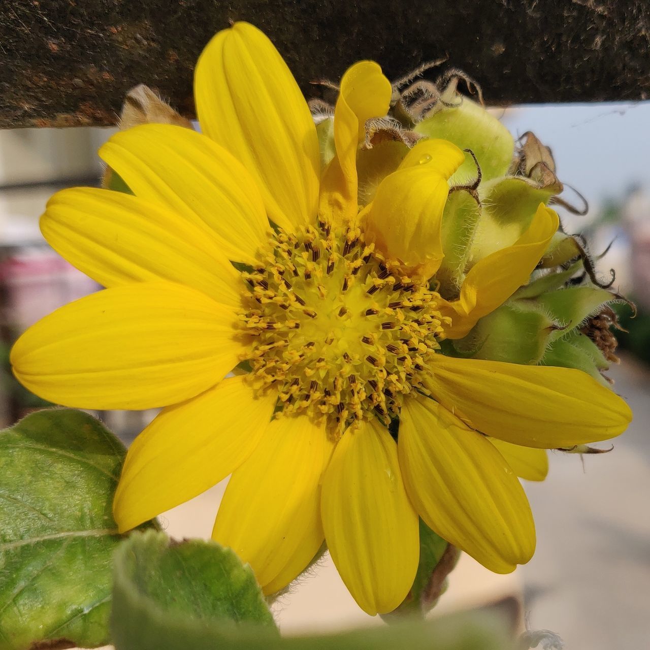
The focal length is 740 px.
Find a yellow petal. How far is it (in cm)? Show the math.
Location: (128, 349)
Endpoints: (13, 364), (233, 333)
Size in the image = √((233 - 13)² + (364 - 333)²) = 222 px
Real size ≈ 4.0 cm
Depth = focal length × real size / size in the image = 740 × 4.0 / 222 = 13.3 cm
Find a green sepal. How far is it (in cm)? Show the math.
Location: (456, 239)
Endpoints: (447, 297), (465, 190)
Size in the image = √((465 - 447)² + (297 - 190)²) = 109 px
Real size ≈ 2.1 cm
Depth = focal length × real size / size in the image = 740 × 2.1 / 109 = 14.3 cm
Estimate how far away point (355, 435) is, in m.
0.153
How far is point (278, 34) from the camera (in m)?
0.162
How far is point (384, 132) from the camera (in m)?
0.140
